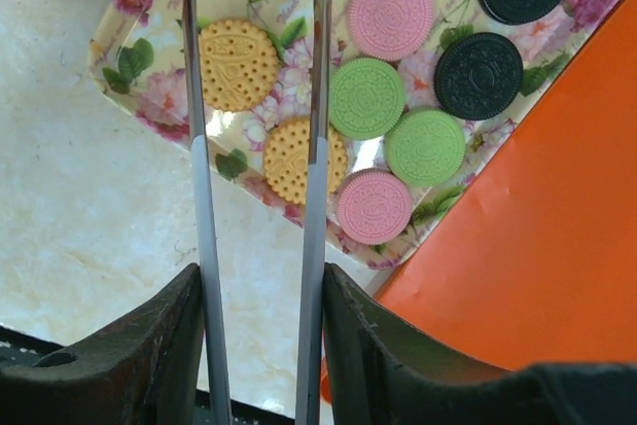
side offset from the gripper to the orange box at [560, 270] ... Right: 19 cm
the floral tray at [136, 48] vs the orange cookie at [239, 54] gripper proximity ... The orange cookie
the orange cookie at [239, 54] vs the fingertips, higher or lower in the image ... Higher
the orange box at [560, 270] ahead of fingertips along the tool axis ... 7 cm
